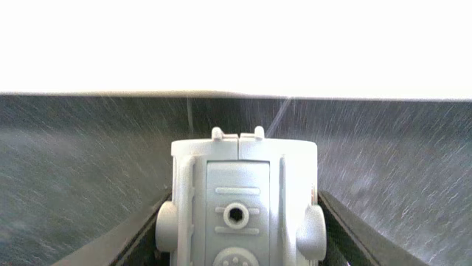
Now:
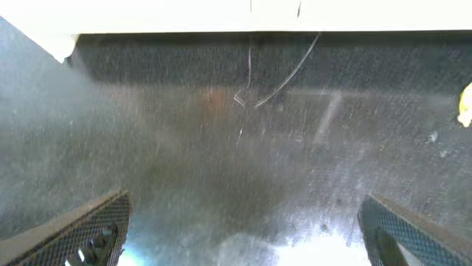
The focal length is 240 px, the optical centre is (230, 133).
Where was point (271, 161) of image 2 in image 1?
out of view
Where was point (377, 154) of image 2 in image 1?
out of view
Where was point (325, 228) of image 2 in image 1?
out of view
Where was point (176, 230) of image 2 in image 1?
out of view
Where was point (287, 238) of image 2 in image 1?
out of view
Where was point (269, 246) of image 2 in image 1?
out of view
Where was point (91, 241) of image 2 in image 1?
on the gripper
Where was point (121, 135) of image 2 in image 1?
out of view
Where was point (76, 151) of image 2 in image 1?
out of view
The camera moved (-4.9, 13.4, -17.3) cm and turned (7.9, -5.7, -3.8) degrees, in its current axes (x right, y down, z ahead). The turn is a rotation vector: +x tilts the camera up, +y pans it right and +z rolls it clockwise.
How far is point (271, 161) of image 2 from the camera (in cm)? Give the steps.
Match in image 1: out of view, so can't triangulate
Estimated depth ≈ 33.6 cm
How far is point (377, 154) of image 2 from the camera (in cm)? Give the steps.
Match in image 1: out of view, so can't triangulate
Estimated depth ≈ 31.9 cm
